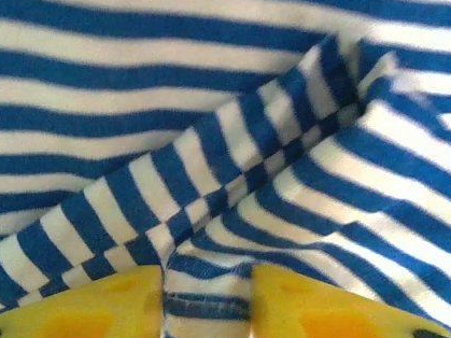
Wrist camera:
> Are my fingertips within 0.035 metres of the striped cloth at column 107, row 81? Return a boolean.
false
